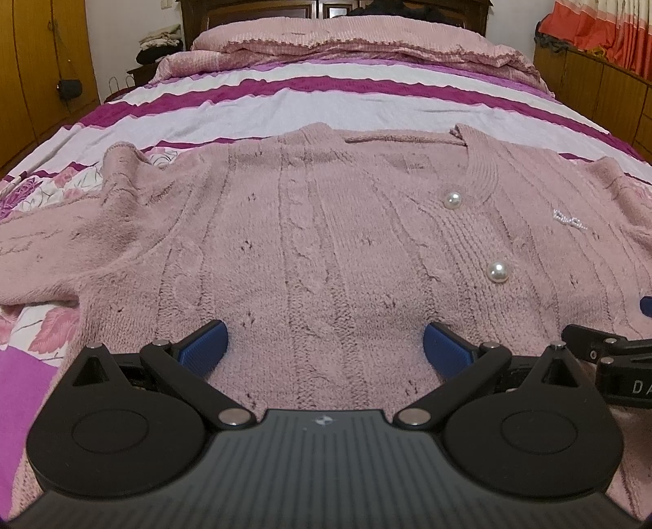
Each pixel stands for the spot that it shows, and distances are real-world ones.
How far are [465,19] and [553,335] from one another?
2.304 meters

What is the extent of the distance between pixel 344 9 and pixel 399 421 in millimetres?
2130

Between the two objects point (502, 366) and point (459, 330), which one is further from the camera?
point (459, 330)

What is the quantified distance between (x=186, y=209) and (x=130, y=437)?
0.177 meters

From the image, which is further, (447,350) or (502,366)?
(447,350)

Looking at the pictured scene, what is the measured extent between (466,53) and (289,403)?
1.281m

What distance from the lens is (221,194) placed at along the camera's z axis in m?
0.210

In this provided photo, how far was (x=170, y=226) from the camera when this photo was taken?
0.613 ft

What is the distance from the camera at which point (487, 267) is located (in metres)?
0.152

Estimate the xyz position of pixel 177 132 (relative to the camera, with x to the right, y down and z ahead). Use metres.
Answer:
(-0.182, -0.151, 0.323)

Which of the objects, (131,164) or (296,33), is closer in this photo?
(131,164)

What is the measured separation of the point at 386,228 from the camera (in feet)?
0.582

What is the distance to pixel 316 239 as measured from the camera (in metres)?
0.174

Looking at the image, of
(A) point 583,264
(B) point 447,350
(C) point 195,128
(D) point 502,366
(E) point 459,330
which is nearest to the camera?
(D) point 502,366

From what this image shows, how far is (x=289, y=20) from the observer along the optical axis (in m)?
1.147

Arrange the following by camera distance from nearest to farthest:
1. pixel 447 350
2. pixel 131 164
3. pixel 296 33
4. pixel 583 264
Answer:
pixel 447 350
pixel 583 264
pixel 131 164
pixel 296 33

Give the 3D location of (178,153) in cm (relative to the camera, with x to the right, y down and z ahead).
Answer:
(-15.7, -10.9, 28.6)

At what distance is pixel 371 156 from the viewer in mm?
243

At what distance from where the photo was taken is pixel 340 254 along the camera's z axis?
0.163 metres

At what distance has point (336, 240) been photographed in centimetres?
17.1

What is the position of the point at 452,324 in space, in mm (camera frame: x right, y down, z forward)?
(59, 33, 132)

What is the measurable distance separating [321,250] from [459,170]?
162mm

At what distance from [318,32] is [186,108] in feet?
2.779
